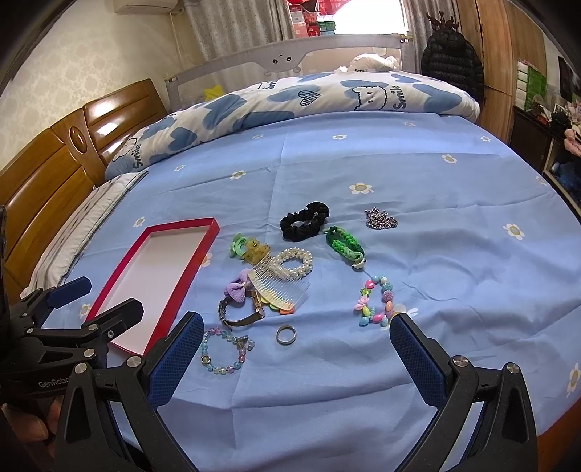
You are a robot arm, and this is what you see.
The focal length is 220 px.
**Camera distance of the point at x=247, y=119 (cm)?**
83.3 centimetres

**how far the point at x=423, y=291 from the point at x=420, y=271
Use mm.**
36 millimetres

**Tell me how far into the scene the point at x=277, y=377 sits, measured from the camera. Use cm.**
20.7 centimetres

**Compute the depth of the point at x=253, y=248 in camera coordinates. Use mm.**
336 millimetres

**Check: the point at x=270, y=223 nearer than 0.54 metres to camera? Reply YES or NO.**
YES

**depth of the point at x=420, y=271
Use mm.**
272 millimetres

